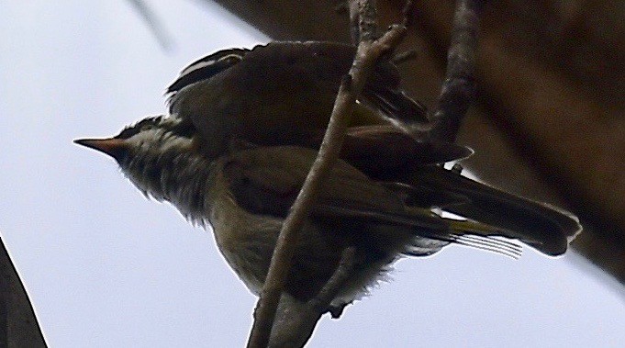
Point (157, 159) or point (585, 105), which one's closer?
Point (585, 105).

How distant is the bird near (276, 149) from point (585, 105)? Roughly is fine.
107 mm.

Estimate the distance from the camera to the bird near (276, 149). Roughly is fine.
437 mm.

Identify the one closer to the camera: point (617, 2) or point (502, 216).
Point (617, 2).

